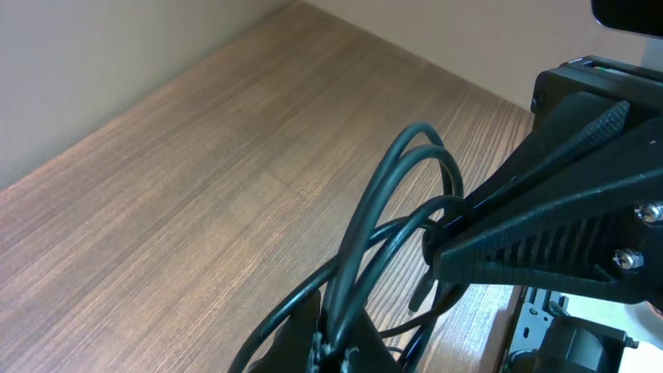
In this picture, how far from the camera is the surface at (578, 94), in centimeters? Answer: 11.9cm.
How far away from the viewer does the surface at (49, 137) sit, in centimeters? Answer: The surface at (49, 137) sits about 54.2cm away.
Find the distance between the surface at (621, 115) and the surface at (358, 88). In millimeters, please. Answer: Just about 642mm.
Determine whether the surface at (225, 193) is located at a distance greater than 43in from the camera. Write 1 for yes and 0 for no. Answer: 0
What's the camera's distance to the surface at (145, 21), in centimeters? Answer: 57.7cm or so.
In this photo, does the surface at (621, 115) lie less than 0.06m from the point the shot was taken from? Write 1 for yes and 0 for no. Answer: 0
